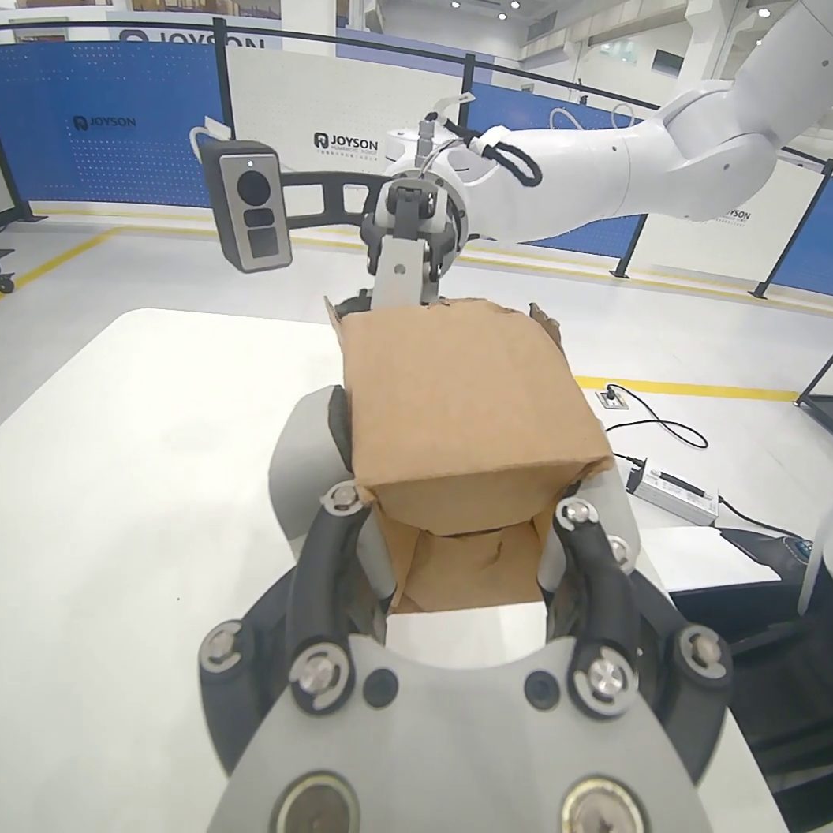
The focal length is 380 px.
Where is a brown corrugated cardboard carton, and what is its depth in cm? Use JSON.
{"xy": [474, 423], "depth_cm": 9.9}
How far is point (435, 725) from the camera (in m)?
0.05
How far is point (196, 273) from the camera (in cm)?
202.3
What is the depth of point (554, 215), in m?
0.33
